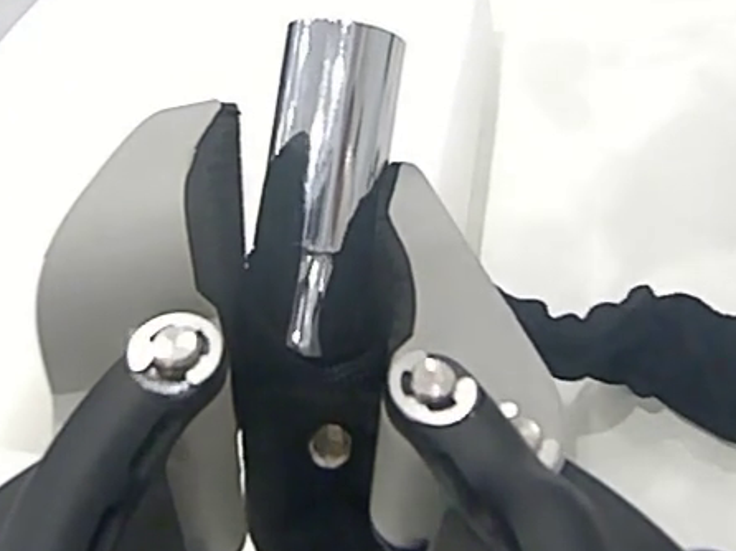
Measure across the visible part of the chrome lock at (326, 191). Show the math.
True size ~ 4.9 cm
Edge pixels: (307, 355), (347, 21)
Apparent size = sqrt((347 - 307)**2 + (355 - 21)**2) = 336 px
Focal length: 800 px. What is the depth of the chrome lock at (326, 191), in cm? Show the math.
Distance from the camera = focal length * true size / apparent size = 800 * 4.9 / 336 = 11.7 cm
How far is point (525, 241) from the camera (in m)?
0.291
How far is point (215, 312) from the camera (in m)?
0.093
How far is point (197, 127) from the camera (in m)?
0.110
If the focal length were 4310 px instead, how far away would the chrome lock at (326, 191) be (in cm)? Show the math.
Distance from the camera = focal length * true size / apparent size = 4310 * 4.9 / 336 = 62.9 cm
